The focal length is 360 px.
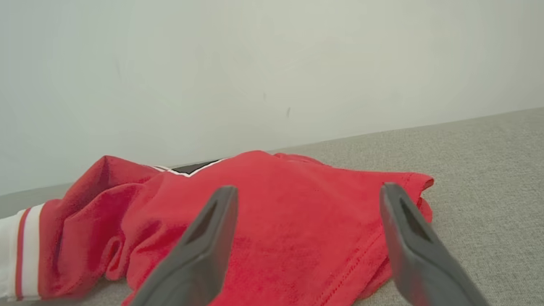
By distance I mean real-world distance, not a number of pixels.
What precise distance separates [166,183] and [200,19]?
402 millimetres

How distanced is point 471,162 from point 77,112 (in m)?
0.678

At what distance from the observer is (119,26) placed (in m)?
0.631

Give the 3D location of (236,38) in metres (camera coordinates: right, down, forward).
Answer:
(-0.053, -0.182, 0.598)

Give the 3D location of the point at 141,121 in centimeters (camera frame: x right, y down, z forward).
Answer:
(-23.3, -5.6, 69.1)

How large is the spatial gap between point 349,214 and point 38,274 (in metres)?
0.220

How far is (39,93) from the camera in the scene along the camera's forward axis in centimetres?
71.1

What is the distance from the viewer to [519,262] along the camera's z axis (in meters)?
0.194

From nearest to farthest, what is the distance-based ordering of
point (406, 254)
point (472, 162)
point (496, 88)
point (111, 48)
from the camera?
point (406, 254) → point (472, 162) → point (496, 88) → point (111, 48)

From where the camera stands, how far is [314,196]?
0.795ft

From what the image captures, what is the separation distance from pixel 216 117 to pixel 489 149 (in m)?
0.459

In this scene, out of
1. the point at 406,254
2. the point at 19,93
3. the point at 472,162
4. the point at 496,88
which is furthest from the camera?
the point at 19,93

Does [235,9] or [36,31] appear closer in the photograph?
[235,9]

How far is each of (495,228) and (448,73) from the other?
38.7 cm

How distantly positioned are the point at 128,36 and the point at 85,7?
0.259 feet

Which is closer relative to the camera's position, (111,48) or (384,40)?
(384,40)

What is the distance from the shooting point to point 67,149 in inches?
29.42

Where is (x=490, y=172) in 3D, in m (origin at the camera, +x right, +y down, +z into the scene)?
(0.192, 0.016, 0.286)

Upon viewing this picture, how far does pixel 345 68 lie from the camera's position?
0.577 metres

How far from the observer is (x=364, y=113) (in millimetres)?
598

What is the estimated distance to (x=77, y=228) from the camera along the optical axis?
0.275m

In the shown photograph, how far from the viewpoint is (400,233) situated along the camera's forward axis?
84 mm

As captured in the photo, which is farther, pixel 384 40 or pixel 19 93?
pixel 19 93
